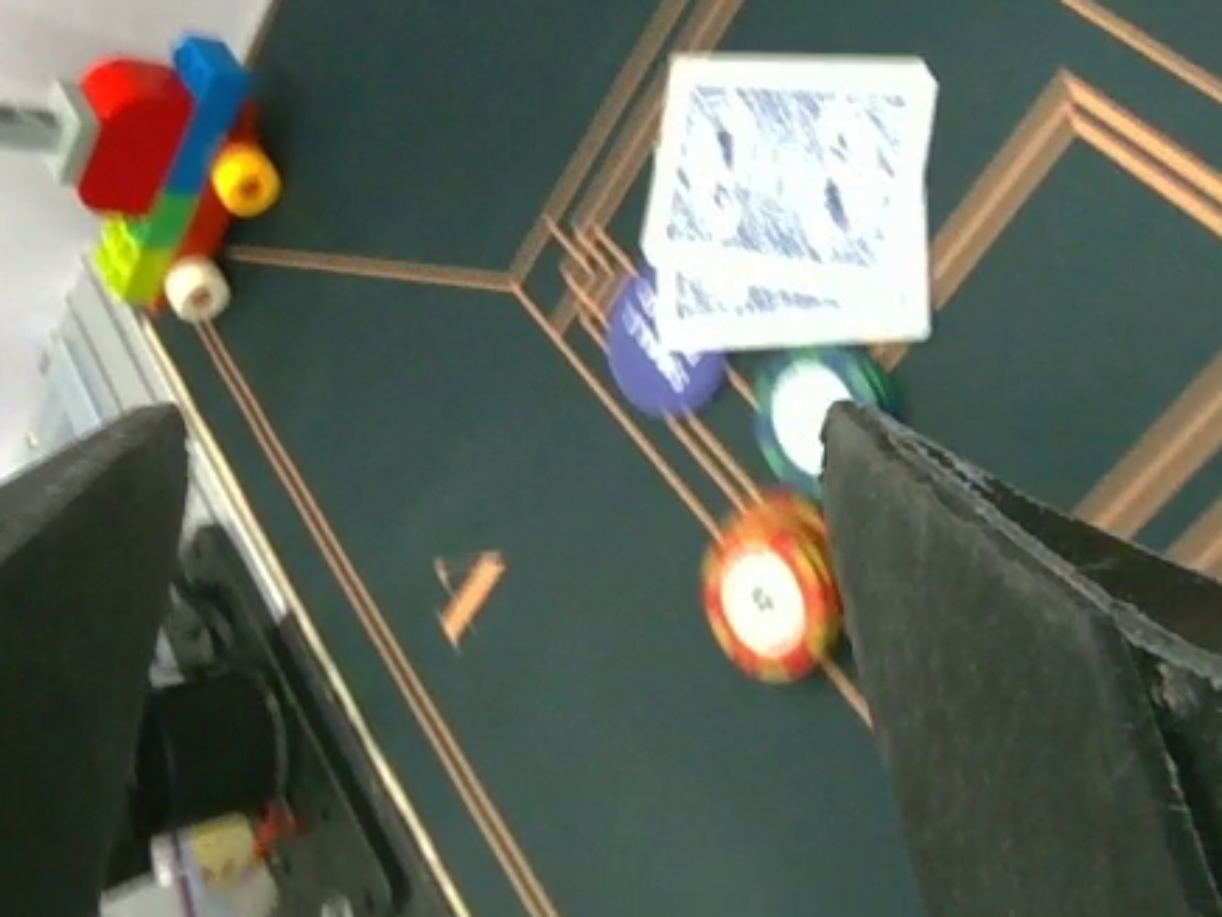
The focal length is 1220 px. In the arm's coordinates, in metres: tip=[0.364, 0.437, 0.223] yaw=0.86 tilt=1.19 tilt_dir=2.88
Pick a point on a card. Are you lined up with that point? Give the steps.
Card: at (797, 136)
Where the gripper would land, going straight down: (1127, 498)
Error right in the picture ≈ -0.080 m
Error up in the picture ≈ 0.103 m
Picture right, in the arm's axes = (cos(yaw), sin(yaw)) = (cos(0.86), sin(0.86)) = (0.652, 0.758)
Picture up, in the arm's axes = (-sin(yaw), cos(yaw)) = (-0.758, 0.652)
Move = error right * picture right + error up * picture up = -0.080 * (0.652, 0.758) + 0.103 * (-0.758, 0.652) = (-0.130, 0.007) m
New position = tip + move = (0.364, 0.437) + (-0.130, 0.007) = (0.234, 0.444) m
Distance to move = sqrt((-0.130)^2 + 0.007^2) = 0.130 m
Lined up (within 0.02 m)? 0.130 >= 0.02, so no
